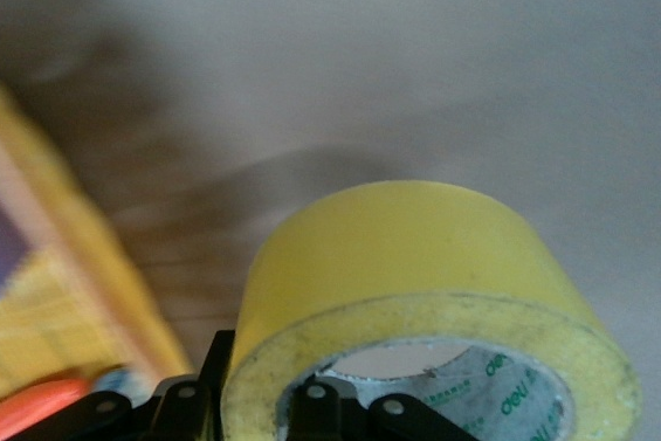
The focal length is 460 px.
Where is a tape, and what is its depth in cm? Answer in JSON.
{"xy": [394, 269], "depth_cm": 9.7}
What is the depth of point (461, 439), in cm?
9.8
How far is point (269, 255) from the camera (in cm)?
13.1
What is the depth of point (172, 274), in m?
0.229
